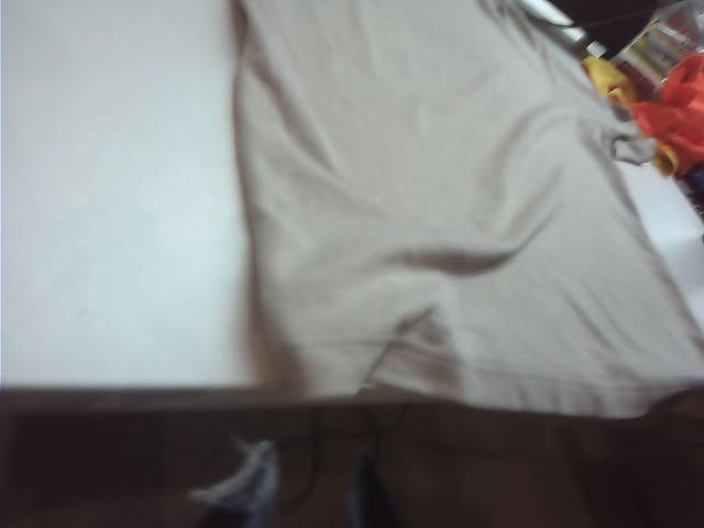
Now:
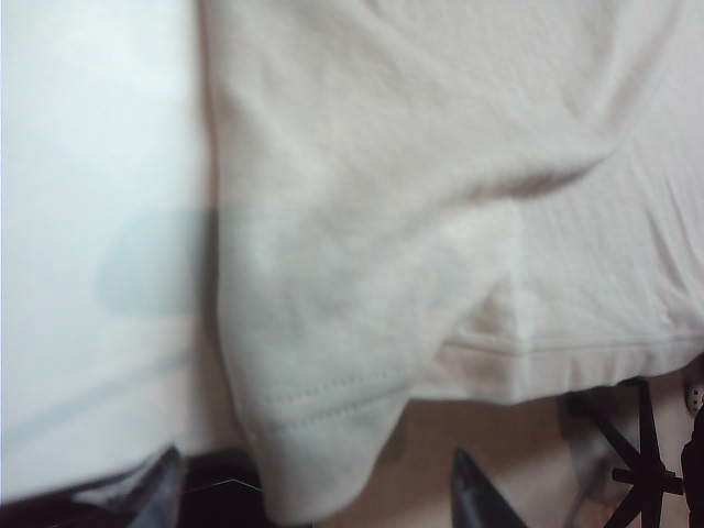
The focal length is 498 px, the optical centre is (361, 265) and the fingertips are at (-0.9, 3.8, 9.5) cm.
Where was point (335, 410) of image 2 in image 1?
[329, 344]
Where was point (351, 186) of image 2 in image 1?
[328, 248]
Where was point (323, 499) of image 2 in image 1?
[326, 386]
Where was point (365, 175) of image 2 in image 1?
[335, 244]
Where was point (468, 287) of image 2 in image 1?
[409, 304]
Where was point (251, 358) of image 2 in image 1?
[279, 316]
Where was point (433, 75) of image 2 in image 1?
[374, 204]
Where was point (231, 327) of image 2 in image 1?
[268, 303]
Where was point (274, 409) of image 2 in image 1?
[294, 339]
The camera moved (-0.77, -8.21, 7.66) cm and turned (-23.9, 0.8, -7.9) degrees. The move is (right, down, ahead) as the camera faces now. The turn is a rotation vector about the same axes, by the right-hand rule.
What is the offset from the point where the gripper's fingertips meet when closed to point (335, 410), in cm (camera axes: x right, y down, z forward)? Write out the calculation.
Same point in image 1: (329, 344)
Lens distortion: small
Corrected for the turn = (329, 344) rotated by (23.9, -0.8, 7.9) degrees = (325, 127)
Parallax in y = 127 - 410 = -283 px
Pixels from centre = 127 - 265 = -138 px
Depth = (focal length * move down - pixels from centre * move ahead) / parallax = (498 * (-8.21) - (-138) * 7.66) / (-283) = (-4088.58 - (-1057.08)) / (-283) = -3031.5 / (-283) = 10.7 cm
Right of the camera = (x - centre x) * depth / focal length = (335 - 361) * 10.7 / 498 = -0.6 cm
Down from the camera = (y - centre y) * depth / focal length = (410 - 265) * 10.7 / 498 = 3.1 cm
From the fingertips = (right, down, depth) - fingertips = (-0.6, 3.1, 10.7) - (-0.9, 3.8, 9.5) = (0.3, -0.7, 1.2) cm
If I closed now, would that point be between the fingertips? maybe
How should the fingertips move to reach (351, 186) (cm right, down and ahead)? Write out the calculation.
Same point in image 1: (328, 248)
Lens distortion: small
Corrected for the turn = (328, 248) rotated by (23.9, -0.8, 7.9) degrees = (335, 19)
Parallax in y = 19 - 186 = -167 px
Pixels from centre = 19 - 265 = -246 px
Depth = (focal length * move down - pixels from centre * move ahead) / parallax = (498 * (-8.21) - (-246) * 7.66) / (-167) = (-4088.58 - (-1884.36)) / (-167) = -2204.22 / (-167) = 13.2 cm
Right of the camera = (x - centre x) * depth / focal length = (351 - 361) * 13.2 / 498 = -0.3 cm
Down from the camera = (y - centre y) * depth / focal length = (186 - 265) * 13.2 / 498 = -2.1 cm
From the fingertips = (right, down, depth) - fingertips = (-0.3, -2.1, 13.2) - (-0.9, 3.8, 9.5) = (0.6, -5.9, 3.7) cm
If I closed now, would that point be between the fingertips? no
